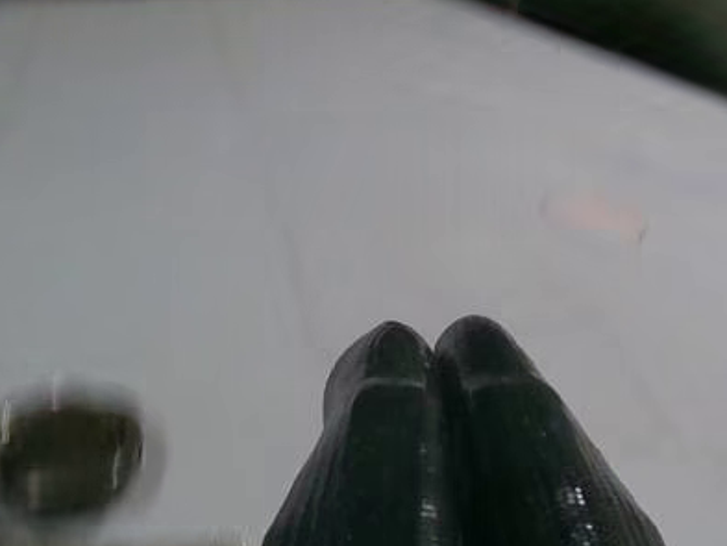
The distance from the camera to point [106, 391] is 19.4 centimeters.
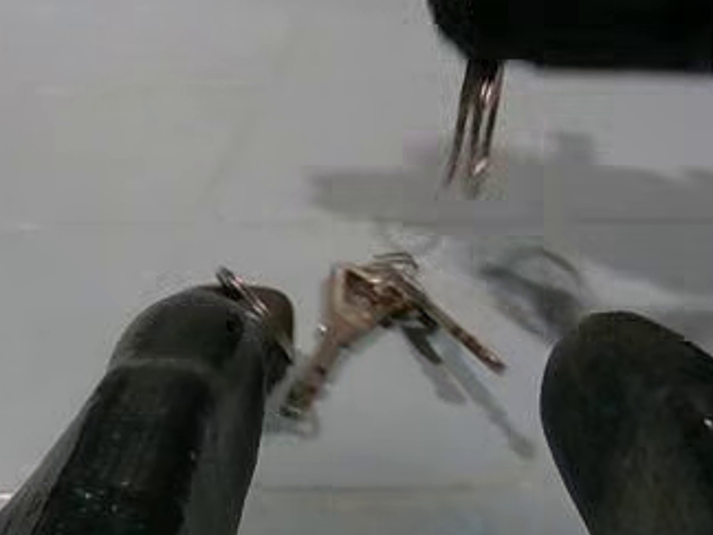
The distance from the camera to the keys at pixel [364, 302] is 24.7 centimeters.
